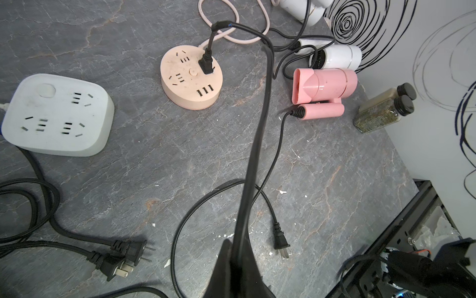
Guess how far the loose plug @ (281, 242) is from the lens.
roughly 28.0cm
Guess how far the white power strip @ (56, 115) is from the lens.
roughly 21.5cm
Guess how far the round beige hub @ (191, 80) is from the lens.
roughly 29.2cm
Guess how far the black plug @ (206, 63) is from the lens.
roughly 29.0cm
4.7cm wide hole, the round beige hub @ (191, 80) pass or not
no
